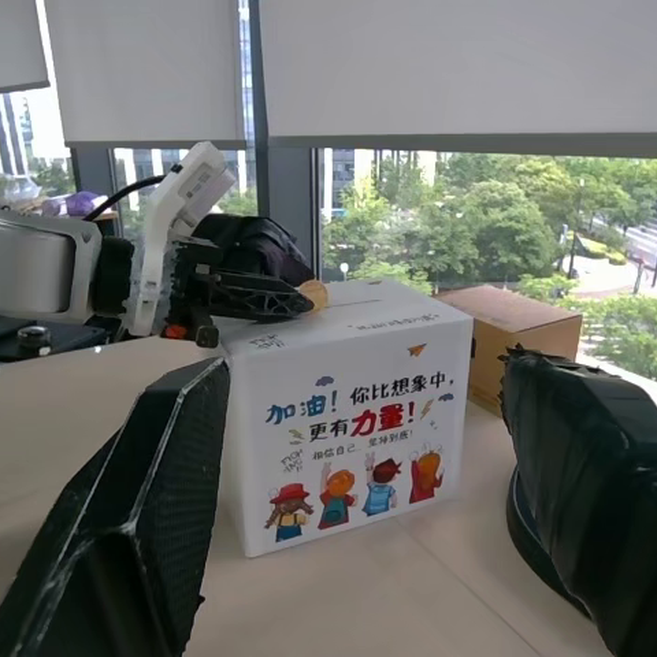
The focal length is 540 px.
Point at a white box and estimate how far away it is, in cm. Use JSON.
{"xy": [349, 411], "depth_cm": 34.8}
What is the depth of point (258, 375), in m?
0.321
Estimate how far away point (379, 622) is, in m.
0.312
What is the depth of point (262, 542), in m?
0.353
